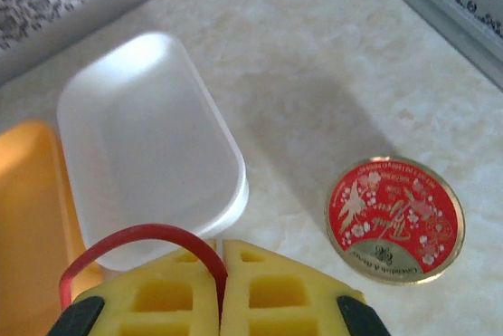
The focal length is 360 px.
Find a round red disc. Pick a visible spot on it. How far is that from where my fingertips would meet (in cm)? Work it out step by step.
Where the fingertips would meet: pixel (216, 258), depth ~ 9.3 cm
Round red disc: pixel (394, 216), depth ~ 27.1 cm
Ahead = object depth - fingertip depth = 27.1 - 9.3 = 17.8 cm
Right of the fingertips ~ 13.8 cm
Down from the fingertips ~ 3.5 cm
Straight-line distance = sqrt(ahead**2 + right**2 + down**2) = sqrt(17.8**2 + 13.8**2 + 3.5**2) = 22.8 cm
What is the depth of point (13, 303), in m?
0.385
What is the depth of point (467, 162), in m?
0.305
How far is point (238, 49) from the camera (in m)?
0.443
